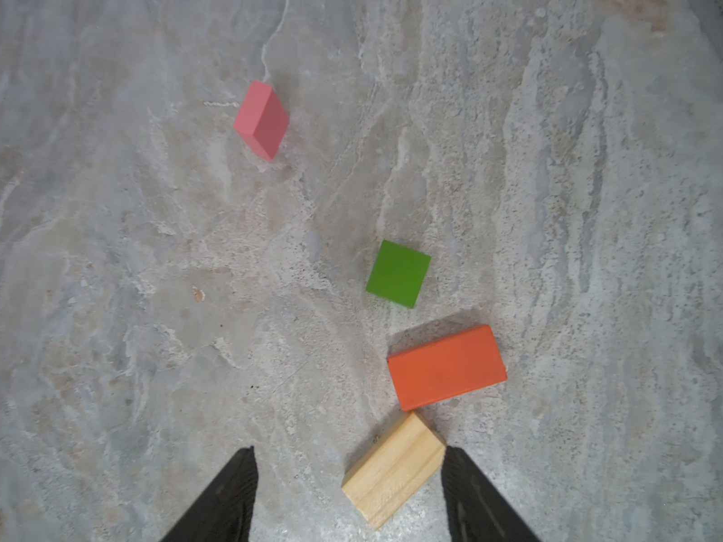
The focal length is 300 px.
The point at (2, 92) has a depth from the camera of 245 mm.
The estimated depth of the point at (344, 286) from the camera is 197 mm.
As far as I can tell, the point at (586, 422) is 173 mm from the camera.
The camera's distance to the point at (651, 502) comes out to 165 mm.
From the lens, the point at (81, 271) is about 219 mm away.
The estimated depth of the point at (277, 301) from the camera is 200 mm.
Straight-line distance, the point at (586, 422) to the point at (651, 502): 49 mm.
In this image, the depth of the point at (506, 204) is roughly 192 mm.
